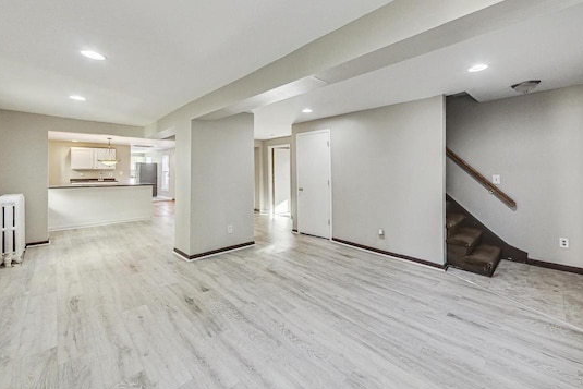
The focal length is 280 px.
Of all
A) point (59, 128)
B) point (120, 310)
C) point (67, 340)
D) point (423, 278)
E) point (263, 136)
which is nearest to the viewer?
point (67, 340)

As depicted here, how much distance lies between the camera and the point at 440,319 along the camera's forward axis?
7.62ft

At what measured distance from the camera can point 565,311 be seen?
7.74 ft

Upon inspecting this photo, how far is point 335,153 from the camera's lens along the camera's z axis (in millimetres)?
4813

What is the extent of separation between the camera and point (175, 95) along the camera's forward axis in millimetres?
3594

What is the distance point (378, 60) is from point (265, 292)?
2.41m

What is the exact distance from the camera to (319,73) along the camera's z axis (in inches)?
79.8

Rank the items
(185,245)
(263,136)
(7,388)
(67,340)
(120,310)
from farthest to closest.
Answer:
(263,136)
(185,245)
(120,310)
(67,340)
(7,388)

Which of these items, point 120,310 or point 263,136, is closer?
point 120,310

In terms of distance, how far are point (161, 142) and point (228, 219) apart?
4995mm

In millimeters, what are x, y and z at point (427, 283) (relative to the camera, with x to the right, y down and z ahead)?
(1558, 1012, 3057)

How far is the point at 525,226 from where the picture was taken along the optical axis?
3.56 m

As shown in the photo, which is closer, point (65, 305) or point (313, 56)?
point (313, 56)

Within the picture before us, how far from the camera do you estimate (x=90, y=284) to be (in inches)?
128

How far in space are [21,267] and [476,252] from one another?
606cm

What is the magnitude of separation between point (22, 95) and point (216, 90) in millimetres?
2626

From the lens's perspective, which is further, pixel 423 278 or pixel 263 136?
pixel 263 136

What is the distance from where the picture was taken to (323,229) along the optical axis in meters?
5.15

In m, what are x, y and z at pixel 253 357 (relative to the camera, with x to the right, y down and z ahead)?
(-0.25, 1.12, 1.93)

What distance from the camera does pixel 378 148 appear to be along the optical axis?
413cm

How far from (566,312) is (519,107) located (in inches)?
102

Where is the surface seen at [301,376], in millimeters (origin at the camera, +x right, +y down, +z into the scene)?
(69, 1135, 1742)

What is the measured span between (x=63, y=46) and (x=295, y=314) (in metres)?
2.92
